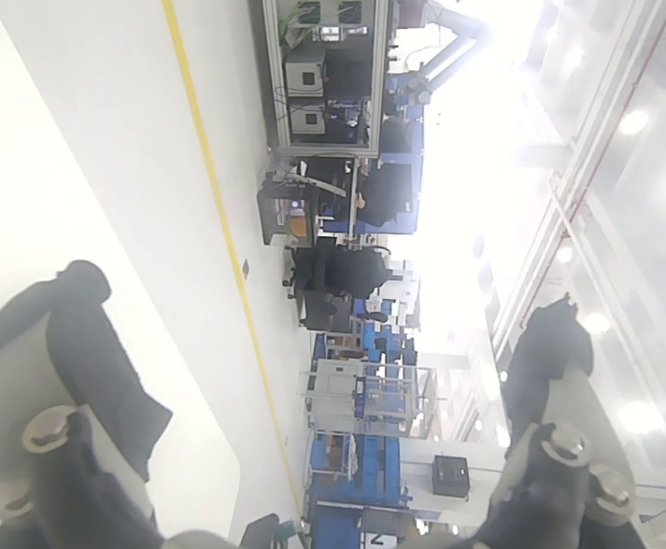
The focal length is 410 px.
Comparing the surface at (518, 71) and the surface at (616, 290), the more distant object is the surface at (518, 71).
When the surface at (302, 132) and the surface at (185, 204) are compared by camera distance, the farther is the surface at (302, 132).
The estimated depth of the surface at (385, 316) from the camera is 560 centimeters.
